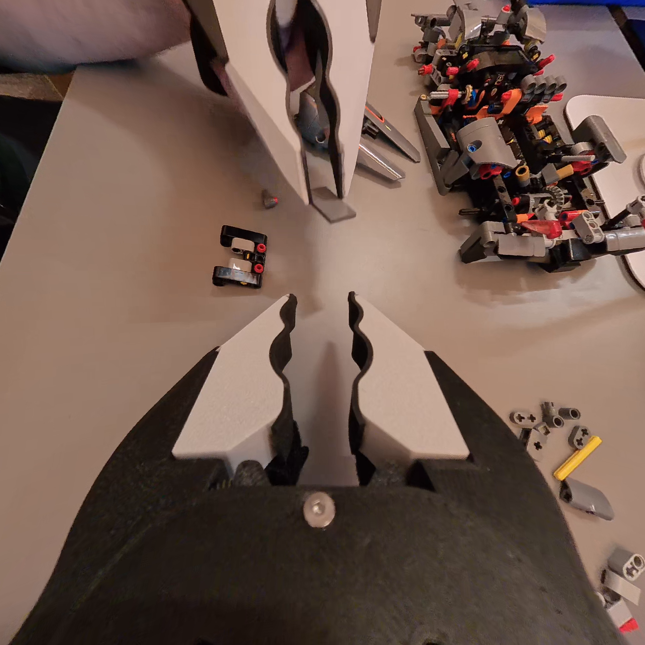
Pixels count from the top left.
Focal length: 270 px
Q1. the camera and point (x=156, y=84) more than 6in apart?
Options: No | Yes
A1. Yes

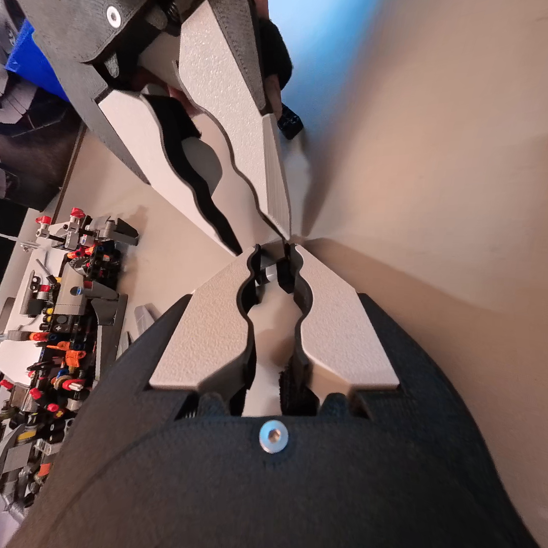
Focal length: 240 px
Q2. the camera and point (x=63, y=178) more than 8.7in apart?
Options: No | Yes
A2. Yes

